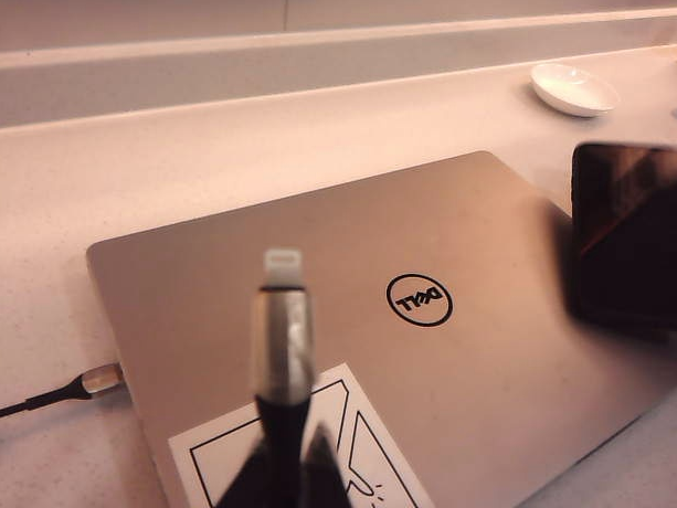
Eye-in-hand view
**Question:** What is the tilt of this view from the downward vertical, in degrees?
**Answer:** Roughly 45°.

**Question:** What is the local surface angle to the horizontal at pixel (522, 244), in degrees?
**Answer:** Roughly 1°.

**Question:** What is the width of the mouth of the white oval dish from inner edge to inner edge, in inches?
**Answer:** Roughly 4 inches.

